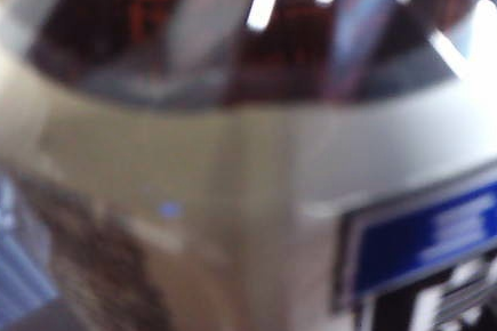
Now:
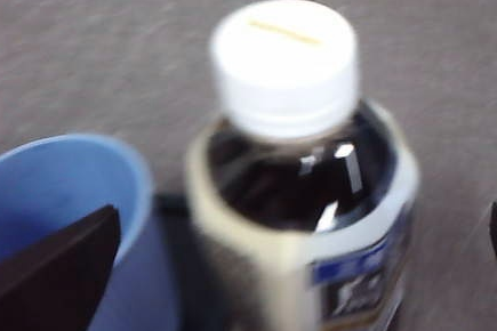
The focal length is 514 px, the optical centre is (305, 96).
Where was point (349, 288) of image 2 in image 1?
moved
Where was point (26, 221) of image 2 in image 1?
out of view
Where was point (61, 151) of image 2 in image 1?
out of view
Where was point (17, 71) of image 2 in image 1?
out of view
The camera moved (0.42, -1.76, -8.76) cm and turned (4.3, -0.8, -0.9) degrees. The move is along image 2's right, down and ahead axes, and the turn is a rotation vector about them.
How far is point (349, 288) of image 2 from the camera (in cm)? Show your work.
In image 1: it moved, so can't triangulate
Depth by eye: about 13.0 cm
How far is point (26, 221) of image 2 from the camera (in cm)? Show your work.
In image 1: out of view, so can't triangulate
Depth by eye: about 23.6 cm
